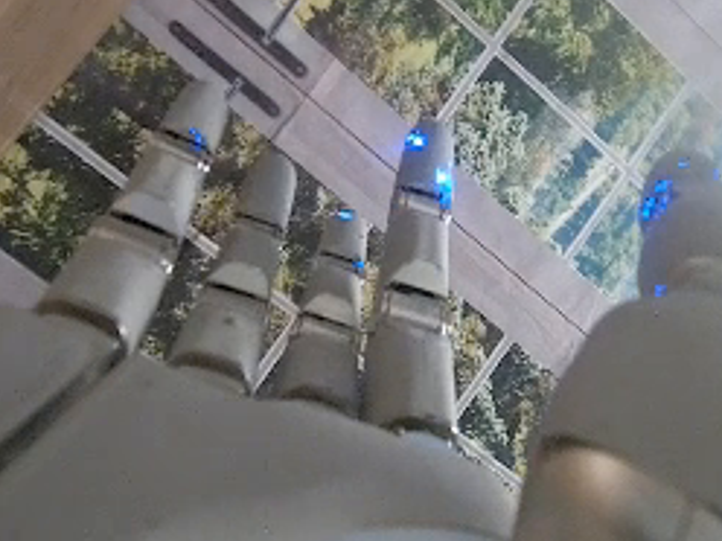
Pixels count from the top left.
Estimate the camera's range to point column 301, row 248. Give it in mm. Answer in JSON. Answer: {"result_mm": 663}
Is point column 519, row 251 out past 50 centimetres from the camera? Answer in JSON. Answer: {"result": true}
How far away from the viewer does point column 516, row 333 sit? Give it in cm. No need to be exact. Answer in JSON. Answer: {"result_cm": 69}
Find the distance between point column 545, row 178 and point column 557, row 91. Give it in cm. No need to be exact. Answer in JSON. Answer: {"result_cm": 9}
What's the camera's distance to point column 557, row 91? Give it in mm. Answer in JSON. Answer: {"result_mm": 664}
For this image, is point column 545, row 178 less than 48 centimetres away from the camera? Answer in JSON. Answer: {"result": false}
